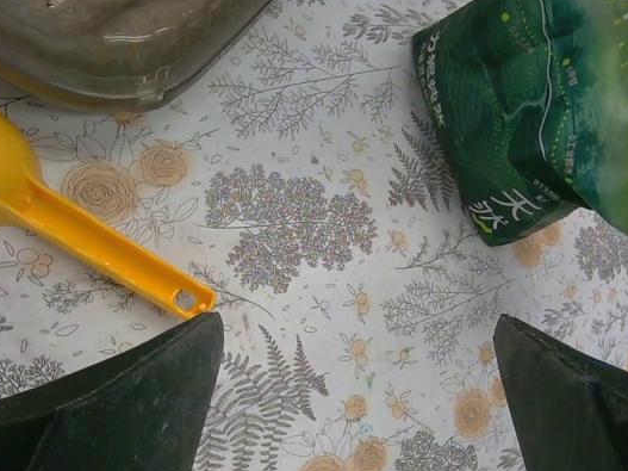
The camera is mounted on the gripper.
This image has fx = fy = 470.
Holding the handle still, which way must the gripper be shifted, left or right as the camera sees it, to end up at the handle? Left
If I flick the handle sideways toward whichever left-or-right border of the image is closest, does it go left or right? Left
